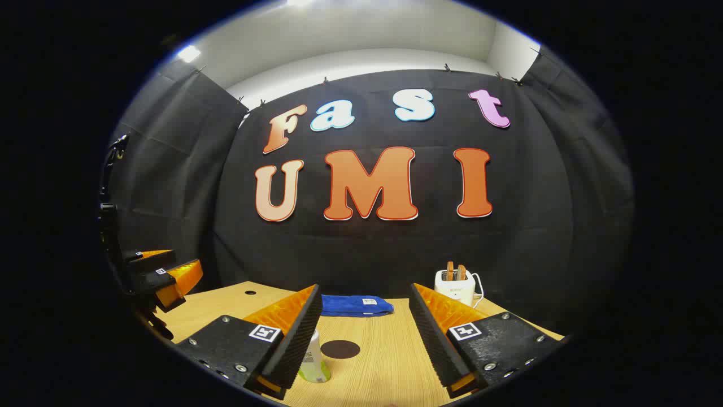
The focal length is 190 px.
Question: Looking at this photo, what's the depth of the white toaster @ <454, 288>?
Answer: 41.1 cm

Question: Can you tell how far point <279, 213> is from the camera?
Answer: 75.5 cm

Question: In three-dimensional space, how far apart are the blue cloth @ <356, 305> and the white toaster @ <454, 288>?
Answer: 35.2 cm

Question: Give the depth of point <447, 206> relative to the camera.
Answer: 62.1 cm

